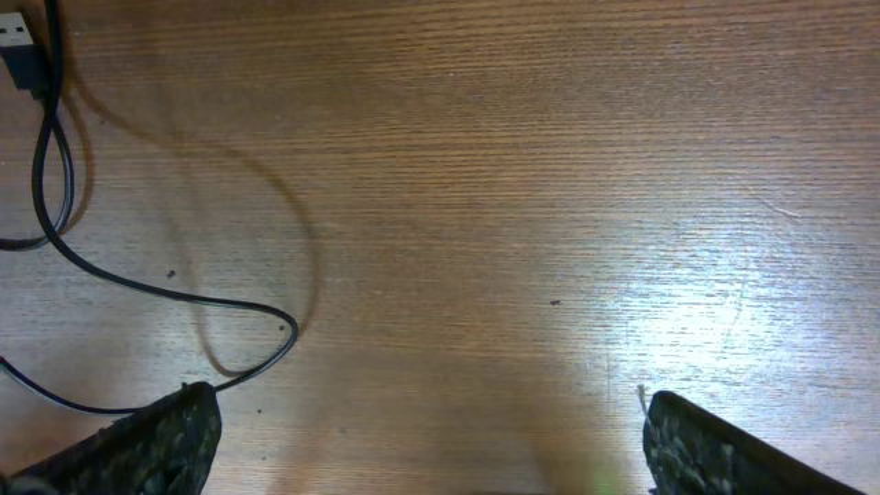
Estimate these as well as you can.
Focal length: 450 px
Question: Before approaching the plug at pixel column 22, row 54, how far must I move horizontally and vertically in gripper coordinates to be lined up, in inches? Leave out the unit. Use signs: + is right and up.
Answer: (-7.1, 2.6)

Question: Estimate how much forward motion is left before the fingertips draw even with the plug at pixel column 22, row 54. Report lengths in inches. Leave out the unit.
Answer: 5.4

